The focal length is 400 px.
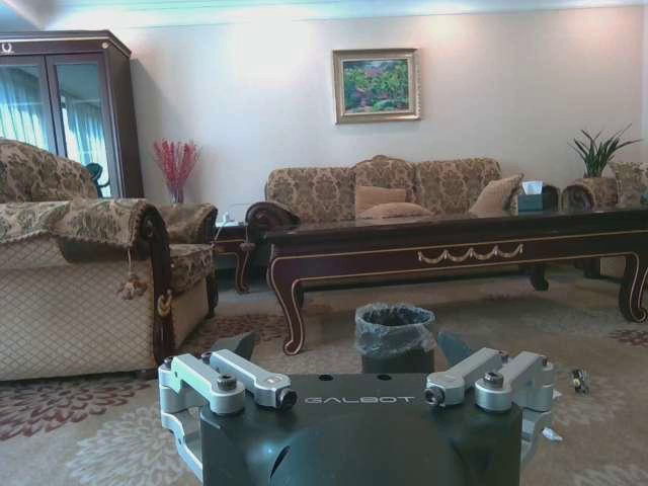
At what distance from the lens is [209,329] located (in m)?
2.117

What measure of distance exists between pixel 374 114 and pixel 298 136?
0.741m

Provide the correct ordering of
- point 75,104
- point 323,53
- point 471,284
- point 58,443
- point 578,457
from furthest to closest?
point 323,53 → point 75,104 → point 471,284 → point 58,443 → point 578,457

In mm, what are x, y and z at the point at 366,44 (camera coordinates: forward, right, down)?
(3687, 374, -1905)

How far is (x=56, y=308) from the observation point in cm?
141.1

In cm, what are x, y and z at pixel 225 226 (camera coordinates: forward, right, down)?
(289.7, -72.9, -16.5)

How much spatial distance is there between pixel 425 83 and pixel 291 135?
1363 millimetres

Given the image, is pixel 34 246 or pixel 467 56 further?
pixel 467 56

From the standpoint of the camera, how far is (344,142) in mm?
3755

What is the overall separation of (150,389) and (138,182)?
2.632 m

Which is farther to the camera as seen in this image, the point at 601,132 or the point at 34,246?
the point at 601,132

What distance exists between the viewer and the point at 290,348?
5.475 feet

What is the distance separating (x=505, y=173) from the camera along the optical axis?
3.843 meters

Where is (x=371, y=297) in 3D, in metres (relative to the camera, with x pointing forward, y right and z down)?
(2.622, 0.297, 0.316)

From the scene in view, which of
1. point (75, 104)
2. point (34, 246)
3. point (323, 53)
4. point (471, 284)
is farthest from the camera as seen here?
point (323, 53)

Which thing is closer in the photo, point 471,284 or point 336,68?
point 471,284

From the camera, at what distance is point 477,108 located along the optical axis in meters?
3.798

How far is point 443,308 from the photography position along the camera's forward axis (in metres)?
2.233

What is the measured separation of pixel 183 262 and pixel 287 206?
1.775 meters

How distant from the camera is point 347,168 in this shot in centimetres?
355.3

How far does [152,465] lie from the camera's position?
3.185 ft

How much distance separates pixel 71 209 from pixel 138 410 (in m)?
0.682

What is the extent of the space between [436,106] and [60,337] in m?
3.517
